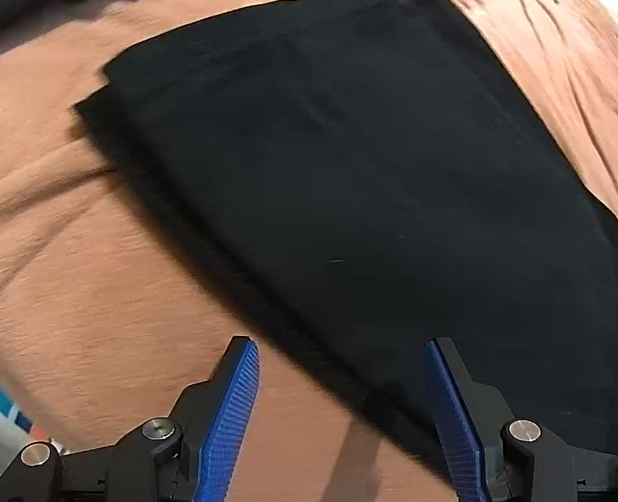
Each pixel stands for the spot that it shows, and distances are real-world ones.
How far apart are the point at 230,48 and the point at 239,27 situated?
13mm

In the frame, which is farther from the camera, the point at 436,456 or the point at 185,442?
the point at 436,456

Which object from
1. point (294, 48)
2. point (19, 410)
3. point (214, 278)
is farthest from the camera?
point (294, 48)

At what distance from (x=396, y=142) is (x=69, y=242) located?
0.138 metres

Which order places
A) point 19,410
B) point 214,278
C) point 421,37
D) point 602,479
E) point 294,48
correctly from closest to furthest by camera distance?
point 602,479 < point 19,410 < point 214,278 < point 294,48 < point 421,37

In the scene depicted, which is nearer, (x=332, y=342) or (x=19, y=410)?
(x=19, y=410)

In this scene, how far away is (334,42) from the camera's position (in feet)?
0.595

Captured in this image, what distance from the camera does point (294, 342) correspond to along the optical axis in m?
0.137

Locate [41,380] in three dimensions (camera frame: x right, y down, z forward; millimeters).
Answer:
(-72, 35, 96)

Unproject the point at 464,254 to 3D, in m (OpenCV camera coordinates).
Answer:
(0.068, 0.002, 0.181)

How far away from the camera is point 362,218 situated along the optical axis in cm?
15.7

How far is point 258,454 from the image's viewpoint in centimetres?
11.9

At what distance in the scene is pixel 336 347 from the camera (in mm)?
139

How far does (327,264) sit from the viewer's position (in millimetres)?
144

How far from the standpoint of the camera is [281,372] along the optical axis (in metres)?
0.132

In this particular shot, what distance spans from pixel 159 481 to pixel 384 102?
0.175 meters

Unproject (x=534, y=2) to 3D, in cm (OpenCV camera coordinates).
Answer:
(28.3, -31.5, 42.7)

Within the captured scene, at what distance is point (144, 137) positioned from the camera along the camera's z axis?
0.123 m

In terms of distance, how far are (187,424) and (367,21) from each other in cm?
20.2

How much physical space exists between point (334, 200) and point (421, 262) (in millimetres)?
43

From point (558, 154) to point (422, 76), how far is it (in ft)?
0.468

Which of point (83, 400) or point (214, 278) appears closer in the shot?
point (83, 400)

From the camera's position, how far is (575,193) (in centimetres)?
26.8
